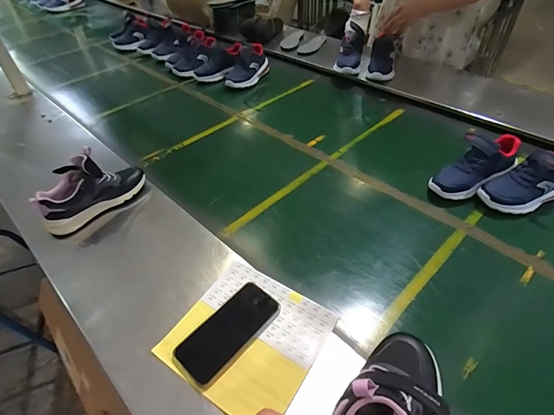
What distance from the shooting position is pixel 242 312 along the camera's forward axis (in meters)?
0.532

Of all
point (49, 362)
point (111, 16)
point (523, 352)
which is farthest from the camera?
point (111, 16)

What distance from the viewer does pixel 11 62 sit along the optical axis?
1.149 m

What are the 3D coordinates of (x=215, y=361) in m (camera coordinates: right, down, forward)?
(-0.087, 0.218, 0.482)

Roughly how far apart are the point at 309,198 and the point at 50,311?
60.2 centimetres

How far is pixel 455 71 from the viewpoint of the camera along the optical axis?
1.208 meters

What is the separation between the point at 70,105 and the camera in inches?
43.07

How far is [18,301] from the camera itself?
1.340 m

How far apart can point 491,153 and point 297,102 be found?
26.22 inches

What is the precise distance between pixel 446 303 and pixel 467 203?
0.859 ft

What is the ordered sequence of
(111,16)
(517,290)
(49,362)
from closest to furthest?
(517,290) → (49,362) → (111,16)

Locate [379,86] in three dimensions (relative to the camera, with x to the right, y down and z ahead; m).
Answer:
(0.327, -0.387, 1.084)

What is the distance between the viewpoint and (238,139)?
0.962 m

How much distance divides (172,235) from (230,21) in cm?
119.4

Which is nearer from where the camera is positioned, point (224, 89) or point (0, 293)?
point (224, 89)

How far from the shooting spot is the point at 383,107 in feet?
3.478

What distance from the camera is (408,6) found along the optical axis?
3.331ft

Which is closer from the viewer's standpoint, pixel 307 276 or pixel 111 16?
pixel 307 276

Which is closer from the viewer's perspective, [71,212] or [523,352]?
[523,352]

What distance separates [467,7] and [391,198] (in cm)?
78.7

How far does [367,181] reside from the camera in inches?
30.05

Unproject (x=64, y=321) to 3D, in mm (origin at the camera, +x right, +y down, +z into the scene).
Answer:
(-435, 234, 697)

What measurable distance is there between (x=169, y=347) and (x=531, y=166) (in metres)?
0.749
